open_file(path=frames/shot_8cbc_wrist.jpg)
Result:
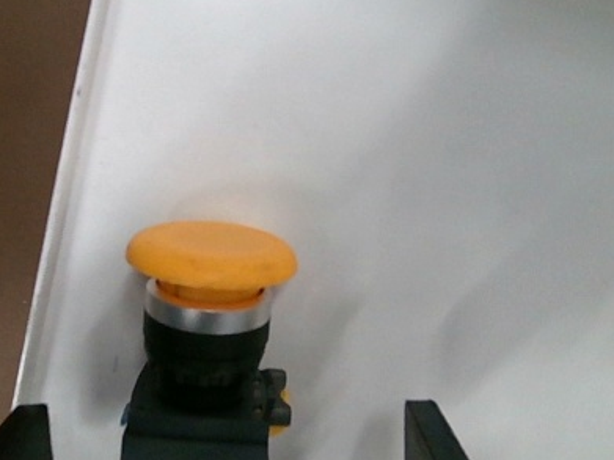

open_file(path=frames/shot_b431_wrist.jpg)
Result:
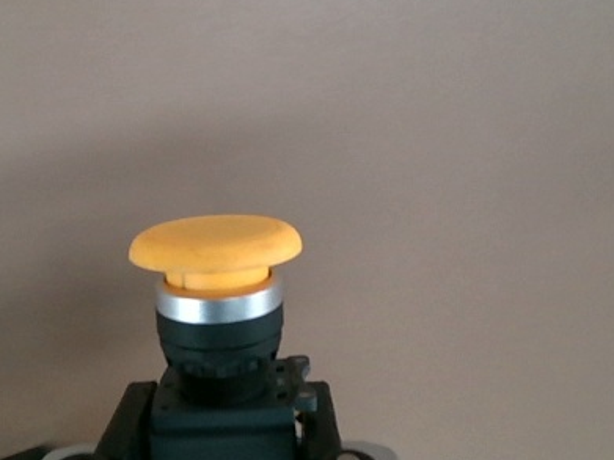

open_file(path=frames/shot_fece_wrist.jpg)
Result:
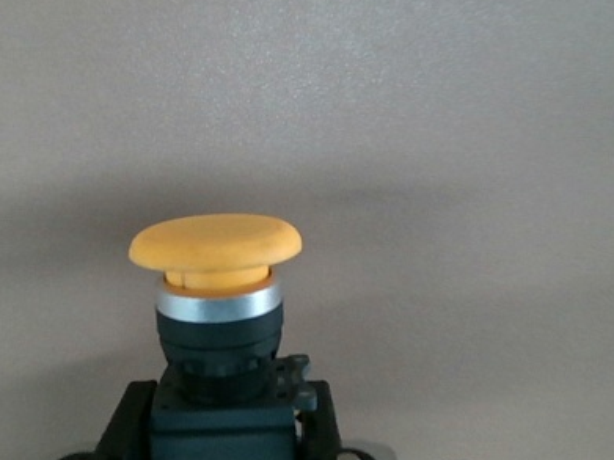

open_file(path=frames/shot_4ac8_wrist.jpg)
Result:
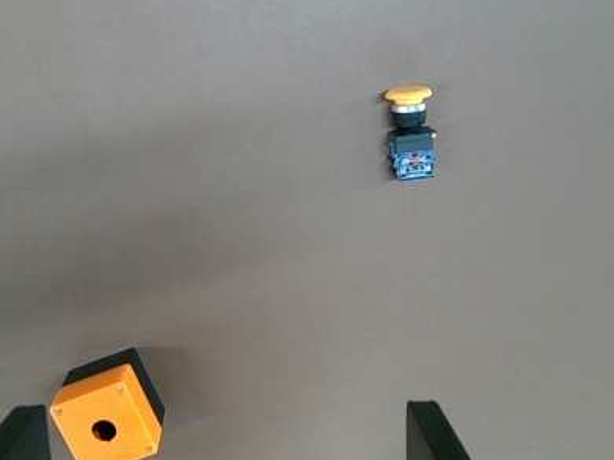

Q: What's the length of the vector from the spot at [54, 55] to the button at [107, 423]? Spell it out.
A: thirty-three centimetres
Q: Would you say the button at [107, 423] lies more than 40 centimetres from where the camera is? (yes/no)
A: yes
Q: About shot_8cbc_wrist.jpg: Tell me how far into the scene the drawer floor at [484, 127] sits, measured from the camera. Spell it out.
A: fifteen centimetres
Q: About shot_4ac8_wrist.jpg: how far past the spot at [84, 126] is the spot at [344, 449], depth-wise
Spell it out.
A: thirteen centimetres
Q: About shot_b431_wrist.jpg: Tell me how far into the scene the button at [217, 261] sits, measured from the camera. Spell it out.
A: thirteen centimetres
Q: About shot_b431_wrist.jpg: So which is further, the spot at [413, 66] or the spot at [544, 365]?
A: the spot at [544, 365]
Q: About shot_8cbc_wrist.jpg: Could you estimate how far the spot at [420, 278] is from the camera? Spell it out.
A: sixteen centimetres
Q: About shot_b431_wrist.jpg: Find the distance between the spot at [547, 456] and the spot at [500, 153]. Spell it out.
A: twenty-three centimetres
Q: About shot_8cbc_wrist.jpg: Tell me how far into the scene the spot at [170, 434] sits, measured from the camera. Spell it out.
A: thirteen centimetres
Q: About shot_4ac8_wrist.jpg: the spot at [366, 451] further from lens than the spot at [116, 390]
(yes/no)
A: yes
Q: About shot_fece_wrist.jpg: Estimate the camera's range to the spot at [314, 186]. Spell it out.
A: twenty centimetres
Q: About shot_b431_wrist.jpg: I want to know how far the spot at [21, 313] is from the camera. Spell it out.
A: thirty-nine centimetres
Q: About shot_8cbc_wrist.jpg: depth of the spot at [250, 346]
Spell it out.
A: thirteen centimetres
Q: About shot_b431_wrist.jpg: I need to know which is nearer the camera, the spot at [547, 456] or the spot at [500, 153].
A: the spot at [500, 153]
